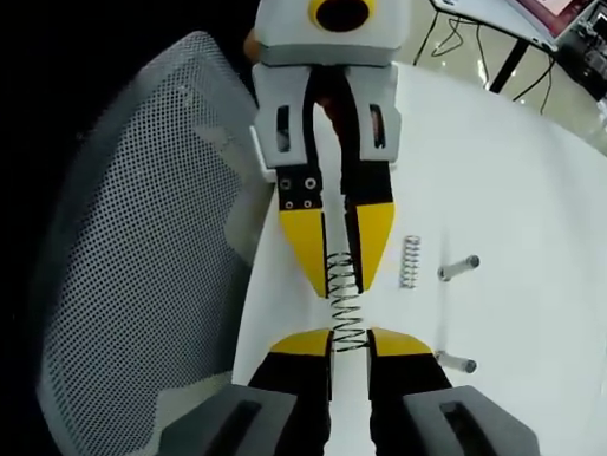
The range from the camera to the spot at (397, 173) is 10.5in.
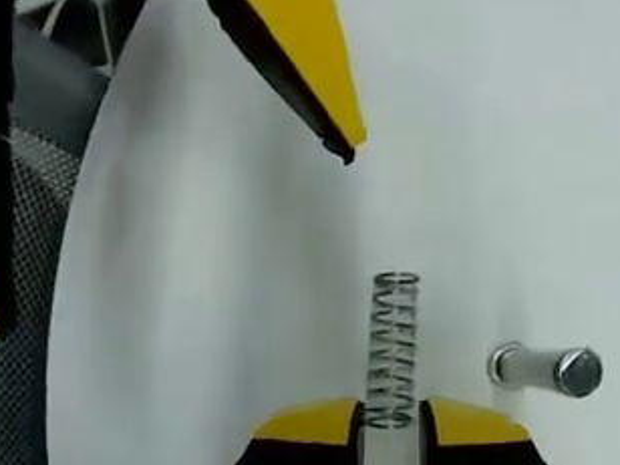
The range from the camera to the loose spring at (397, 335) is 5.3in.
